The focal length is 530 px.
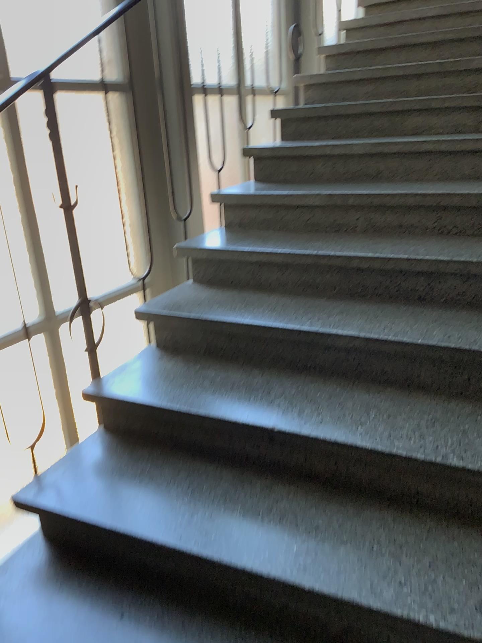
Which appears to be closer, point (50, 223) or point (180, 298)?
point (180, 298)

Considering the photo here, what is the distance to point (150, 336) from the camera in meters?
1.95

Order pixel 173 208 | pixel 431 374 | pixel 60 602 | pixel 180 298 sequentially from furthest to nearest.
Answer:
1. pixel 173 208
2. pixel 180 298
3. pixel 431 374
4. pixel 60 602

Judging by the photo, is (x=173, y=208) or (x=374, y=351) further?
(x=173, y=208)

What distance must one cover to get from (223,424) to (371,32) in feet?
9.30

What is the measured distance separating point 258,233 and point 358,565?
1382mm

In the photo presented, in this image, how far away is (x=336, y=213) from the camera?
2055 millimetres

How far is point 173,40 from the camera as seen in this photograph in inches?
90.5

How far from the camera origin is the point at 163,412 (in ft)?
5.09

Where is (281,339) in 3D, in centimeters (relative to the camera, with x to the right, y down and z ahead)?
(13, 8, 164)

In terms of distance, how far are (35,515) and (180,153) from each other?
1.67 metres

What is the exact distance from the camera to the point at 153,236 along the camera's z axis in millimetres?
2584

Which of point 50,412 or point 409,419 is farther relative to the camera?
point 50,412

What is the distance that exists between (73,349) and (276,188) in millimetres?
1117

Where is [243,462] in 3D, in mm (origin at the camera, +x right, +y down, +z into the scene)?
(10, 409, 1480)

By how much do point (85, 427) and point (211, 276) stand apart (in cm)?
85

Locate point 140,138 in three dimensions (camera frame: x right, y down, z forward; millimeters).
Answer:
(-447, -792, 2400)

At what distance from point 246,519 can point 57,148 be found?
1132 mm

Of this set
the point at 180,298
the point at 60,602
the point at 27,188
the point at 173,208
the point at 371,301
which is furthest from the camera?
the point at 173,208

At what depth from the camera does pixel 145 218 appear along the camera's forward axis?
256 cm

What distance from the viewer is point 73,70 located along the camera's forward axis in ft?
6.97

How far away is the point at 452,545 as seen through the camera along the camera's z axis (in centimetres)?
120

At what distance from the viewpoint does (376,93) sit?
271 cm
